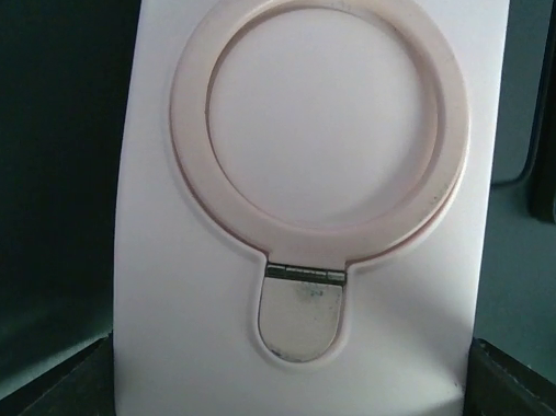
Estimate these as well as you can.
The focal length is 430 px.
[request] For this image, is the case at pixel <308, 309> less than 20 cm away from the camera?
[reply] Yep.
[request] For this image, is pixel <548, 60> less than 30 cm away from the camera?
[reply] Yep.
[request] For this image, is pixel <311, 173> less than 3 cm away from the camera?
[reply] Nope.
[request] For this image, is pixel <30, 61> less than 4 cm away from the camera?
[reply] Nope.
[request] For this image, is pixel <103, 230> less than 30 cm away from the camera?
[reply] Yep.
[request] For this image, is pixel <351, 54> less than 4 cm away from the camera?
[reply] Nope.
